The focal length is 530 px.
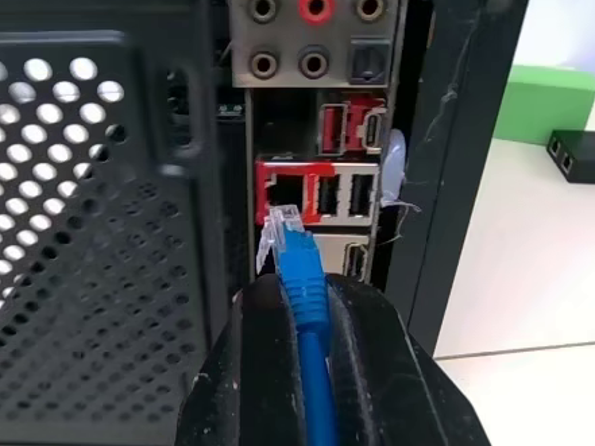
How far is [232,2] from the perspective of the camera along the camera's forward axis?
11.9 cm

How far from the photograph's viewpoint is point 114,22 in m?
0.11

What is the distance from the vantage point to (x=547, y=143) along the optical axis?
1.557ft

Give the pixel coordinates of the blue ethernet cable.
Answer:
[305, 311]

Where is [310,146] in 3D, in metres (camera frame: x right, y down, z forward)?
(0.003, -0.021, 0.145)

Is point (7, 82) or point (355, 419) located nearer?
point (355, 419)

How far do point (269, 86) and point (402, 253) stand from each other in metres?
0.07

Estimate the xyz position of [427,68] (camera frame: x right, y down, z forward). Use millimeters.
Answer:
(31, -37, 132)

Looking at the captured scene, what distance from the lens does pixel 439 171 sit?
0.15 metres

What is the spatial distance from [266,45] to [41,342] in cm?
12.1

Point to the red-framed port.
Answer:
[288, 196]

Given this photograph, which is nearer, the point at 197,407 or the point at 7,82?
the point at 197,407

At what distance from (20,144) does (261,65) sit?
0.207ft

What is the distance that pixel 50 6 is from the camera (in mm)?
111

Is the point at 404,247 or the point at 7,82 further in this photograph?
the point at 404,247

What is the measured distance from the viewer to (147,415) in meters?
0.19

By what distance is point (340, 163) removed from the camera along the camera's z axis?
0.15 m

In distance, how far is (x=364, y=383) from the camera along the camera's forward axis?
64 mm

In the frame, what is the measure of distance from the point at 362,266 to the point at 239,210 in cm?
4.3
